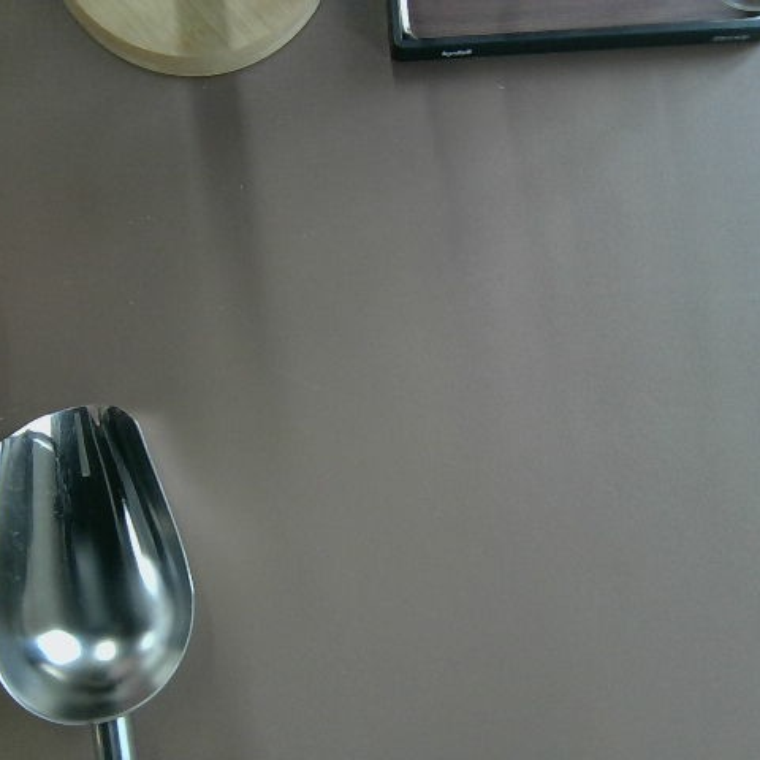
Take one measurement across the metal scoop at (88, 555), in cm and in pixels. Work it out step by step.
Physical size ≈ 14.7 cm
Endpoints: (88, 407), (88, 722)
Size in the image = 722 − 407 = 315 px
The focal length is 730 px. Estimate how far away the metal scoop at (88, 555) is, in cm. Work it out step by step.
Distance = focal length × physical size / size in the image = 730 × 14.7 / 315 = 34.1 cm
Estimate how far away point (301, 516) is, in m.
0.38
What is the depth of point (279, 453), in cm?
38.1
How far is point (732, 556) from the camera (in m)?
0.39
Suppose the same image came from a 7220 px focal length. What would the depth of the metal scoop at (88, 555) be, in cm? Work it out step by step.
Distance = focal length × physical size / size in the image = 7220 × 14.7 / 315 = 336.9 cm
